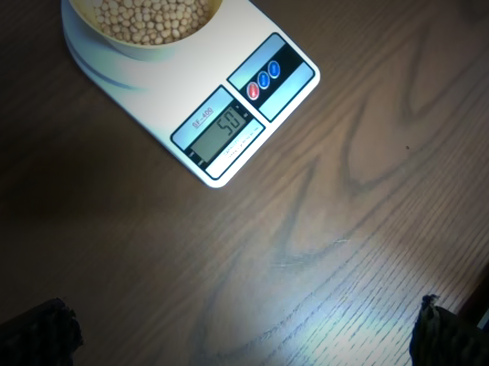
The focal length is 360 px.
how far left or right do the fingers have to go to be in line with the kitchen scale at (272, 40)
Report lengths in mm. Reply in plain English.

Seen from the wrist camera, the kitchen scale at (272, 40) is offset from the fingertips by 22mm to the right.

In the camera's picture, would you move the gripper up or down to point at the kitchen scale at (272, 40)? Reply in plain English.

To aim directly at the kitchen scale at (272, 40), the end effector must shift, in its own camera frame, up.

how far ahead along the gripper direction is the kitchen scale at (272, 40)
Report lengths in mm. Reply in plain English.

Along the gripper's pointing direction, the kitchen scale at (272, 40) lies ahead of the fingertips by 289mm.

